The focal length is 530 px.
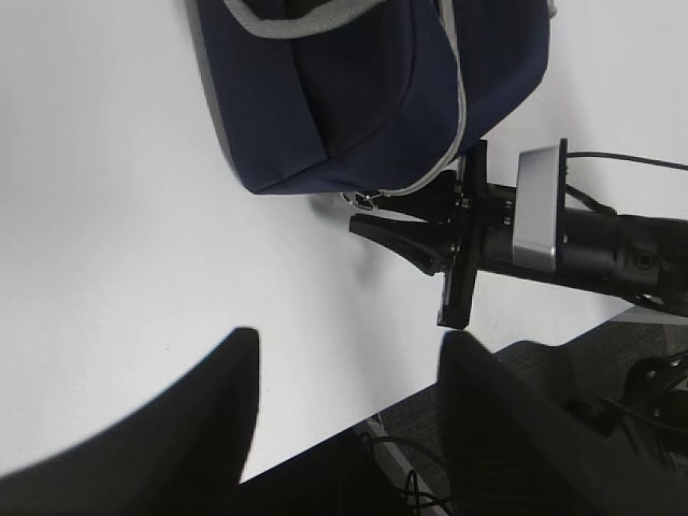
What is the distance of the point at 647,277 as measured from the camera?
26.9cm

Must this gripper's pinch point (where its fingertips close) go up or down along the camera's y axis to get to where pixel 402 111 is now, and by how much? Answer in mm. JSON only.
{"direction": "up", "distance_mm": 92}

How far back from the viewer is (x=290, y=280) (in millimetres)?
417

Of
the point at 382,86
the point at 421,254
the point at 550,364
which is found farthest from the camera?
the point at 550,364

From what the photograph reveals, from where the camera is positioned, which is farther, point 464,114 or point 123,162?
point 123,162

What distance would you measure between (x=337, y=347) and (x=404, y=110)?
0.237 m

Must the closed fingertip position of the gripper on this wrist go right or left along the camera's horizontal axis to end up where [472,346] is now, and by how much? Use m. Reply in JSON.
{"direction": "right", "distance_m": 0.024}

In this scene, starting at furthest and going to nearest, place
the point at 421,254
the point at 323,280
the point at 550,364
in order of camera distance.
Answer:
the point at 550,364 → the point at 323,280 → the point at 421,254

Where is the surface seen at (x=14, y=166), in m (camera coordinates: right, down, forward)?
(-0.211, -0.047, 0.343)

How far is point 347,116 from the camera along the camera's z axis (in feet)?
0.908

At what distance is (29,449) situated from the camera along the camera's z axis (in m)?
0.333

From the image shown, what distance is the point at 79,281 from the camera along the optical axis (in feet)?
1.158

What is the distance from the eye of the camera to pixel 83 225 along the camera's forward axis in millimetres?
357

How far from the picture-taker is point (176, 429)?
0.075 meters

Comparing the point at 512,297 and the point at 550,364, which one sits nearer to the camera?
the point at 512,297

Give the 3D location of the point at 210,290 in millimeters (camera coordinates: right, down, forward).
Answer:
(-98, 37, 389)

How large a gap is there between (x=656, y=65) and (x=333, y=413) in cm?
55.8

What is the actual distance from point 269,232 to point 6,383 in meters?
0.196

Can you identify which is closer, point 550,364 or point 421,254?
point 421,254

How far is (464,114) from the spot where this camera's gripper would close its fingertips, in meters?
0.189

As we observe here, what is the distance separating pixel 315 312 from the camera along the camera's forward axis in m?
0.424

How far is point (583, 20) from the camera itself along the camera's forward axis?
0.588 metres

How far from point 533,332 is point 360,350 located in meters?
0.192

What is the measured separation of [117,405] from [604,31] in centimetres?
61.5

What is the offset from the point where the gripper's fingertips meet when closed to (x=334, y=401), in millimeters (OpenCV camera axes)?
(-9, 98, 304)

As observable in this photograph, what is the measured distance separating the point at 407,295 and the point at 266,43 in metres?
0.244

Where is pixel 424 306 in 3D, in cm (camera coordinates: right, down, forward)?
(7.1, 5.9, 46.9)
